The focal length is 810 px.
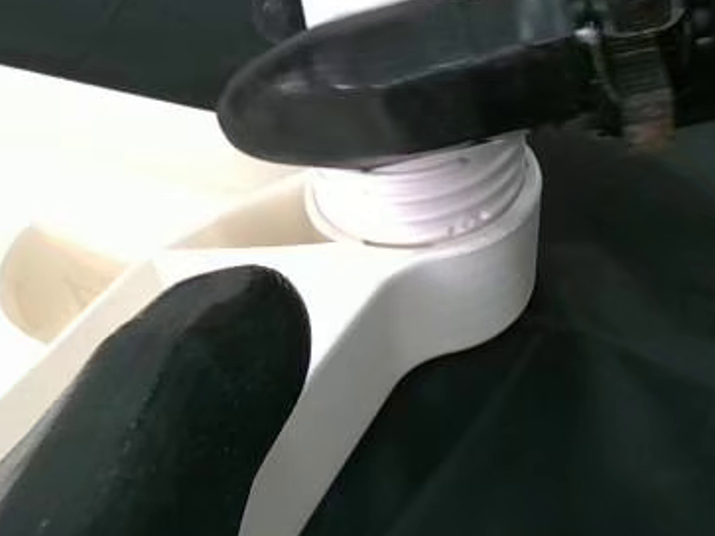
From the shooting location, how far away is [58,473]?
0.209 feet

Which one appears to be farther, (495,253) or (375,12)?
(495,253)

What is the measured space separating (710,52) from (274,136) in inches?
2.98

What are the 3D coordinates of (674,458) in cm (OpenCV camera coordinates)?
(7.7, 4.7, 19.0)

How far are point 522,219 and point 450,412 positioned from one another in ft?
0.18

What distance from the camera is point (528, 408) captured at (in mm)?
208

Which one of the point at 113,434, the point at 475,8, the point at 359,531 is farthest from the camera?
the point at 359,531

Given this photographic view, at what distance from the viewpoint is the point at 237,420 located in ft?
0.26

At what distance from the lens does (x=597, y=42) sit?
0.405ft

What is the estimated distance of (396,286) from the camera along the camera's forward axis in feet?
0.62

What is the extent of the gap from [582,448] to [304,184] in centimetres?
9.7

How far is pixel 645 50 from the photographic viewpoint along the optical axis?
0.405 feet

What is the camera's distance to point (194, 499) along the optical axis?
0.07 m

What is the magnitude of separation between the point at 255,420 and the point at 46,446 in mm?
23

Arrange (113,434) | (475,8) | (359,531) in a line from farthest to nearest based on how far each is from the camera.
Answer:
(359,531) > (475,8) > (113,434)

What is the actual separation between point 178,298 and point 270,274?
12mm

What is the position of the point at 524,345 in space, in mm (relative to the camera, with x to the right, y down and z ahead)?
(47, 22, 222)

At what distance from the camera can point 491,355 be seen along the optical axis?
0.725 feet

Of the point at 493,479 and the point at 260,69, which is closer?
the point at 260,69

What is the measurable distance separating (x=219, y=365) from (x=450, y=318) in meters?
0.13

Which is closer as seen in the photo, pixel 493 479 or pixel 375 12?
pixel 375 12

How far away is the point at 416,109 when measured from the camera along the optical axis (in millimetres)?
130

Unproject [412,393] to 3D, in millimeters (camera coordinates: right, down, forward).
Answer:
(15, 33, 216)
